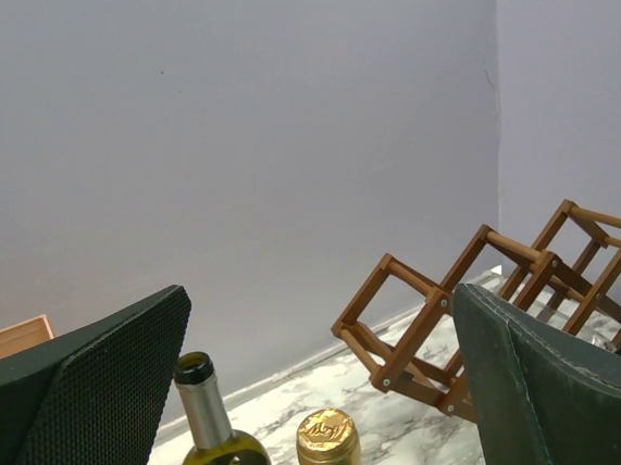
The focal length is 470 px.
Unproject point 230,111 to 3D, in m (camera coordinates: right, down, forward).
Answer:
(-0.108, -0.165, 0.649)

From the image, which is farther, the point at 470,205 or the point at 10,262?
the point at 470,205

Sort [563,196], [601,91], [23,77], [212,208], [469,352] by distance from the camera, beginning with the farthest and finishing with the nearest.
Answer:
[563,196]
[601,91]
[212,208]
[23,77]
[469,352]

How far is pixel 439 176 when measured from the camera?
0.879 metres

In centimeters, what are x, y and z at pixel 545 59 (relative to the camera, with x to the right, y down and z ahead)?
(41.5, -30.6, 80.2)

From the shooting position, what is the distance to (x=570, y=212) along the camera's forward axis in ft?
2.170

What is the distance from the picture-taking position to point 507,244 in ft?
1.947

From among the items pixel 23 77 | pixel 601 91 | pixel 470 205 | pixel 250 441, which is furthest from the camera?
pixel 470 205

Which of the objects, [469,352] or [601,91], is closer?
[469,352]

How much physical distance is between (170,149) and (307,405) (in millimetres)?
416

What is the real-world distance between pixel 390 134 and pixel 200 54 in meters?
0.338

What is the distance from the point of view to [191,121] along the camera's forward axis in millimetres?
629

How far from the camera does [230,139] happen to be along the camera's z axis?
66.0 centimetres

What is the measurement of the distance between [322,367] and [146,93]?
0.495 metres

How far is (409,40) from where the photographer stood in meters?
0.766

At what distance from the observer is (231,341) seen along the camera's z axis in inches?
29.30

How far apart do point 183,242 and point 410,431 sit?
403 mm

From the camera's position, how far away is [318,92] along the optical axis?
27.88 inches

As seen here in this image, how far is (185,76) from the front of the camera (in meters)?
0.611

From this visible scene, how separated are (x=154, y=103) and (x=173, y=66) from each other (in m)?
0.052

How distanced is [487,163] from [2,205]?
0.815 m

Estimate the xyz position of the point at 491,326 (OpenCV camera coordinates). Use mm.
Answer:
(45, 23, 113)

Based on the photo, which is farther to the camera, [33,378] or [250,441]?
[250,441]
